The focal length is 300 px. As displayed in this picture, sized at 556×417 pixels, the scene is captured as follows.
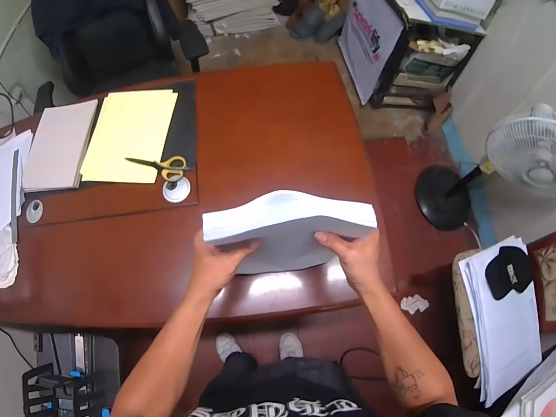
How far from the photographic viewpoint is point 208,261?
40.9cm

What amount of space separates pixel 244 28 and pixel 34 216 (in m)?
1.81

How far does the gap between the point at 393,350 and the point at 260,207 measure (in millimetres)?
269

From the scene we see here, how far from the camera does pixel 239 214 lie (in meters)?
0.36

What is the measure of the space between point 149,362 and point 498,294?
1159 mm

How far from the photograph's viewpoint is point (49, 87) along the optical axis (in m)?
0.88

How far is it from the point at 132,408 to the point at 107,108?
0.78 metres

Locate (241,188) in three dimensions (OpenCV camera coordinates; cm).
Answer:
(-8.0, -4.4, 67.4)

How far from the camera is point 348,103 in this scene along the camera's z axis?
0.76 m

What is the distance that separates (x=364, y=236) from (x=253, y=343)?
104.1 centimetres

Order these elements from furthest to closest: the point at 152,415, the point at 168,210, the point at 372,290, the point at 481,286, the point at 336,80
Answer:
the point at 481,286
the point at 336,80
the point at 168,210
the point at 372,290
the point at 152,415

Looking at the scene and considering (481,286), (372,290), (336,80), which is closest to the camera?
(372,290)

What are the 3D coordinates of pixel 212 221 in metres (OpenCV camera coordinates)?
(-0.077, 0.015, 0.353)

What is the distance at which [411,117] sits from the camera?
1637 millimetres

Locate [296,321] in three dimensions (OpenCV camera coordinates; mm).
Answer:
(103, 572, 1470)

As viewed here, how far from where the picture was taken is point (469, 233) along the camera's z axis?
1429 mm

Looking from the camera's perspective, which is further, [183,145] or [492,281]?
[492,281]

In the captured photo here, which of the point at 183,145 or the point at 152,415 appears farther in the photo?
the point at 183,145

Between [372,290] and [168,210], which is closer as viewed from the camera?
[372,290]

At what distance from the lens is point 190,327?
385 millimetres

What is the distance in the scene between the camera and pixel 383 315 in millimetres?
390

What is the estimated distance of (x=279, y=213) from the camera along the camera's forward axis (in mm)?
361

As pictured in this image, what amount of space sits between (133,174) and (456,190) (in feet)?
5.14
